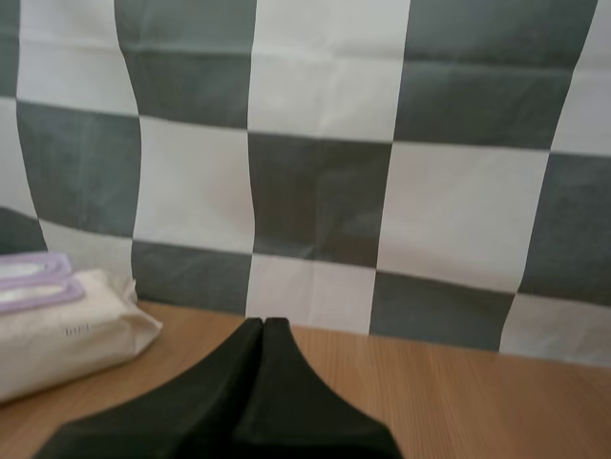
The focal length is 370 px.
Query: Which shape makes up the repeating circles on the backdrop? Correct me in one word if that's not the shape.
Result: Squares
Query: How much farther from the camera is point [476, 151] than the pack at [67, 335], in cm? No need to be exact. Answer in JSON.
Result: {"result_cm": 6}
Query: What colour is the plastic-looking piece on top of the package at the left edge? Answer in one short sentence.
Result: It is light purple.
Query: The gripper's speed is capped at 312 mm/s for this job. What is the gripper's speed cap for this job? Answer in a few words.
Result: 312 mm/s
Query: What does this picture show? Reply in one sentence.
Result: A wooden-looking surface with a pale soft package partly in view on the left, a checkered sheet behind it, and a dark gripper part at the bottom.
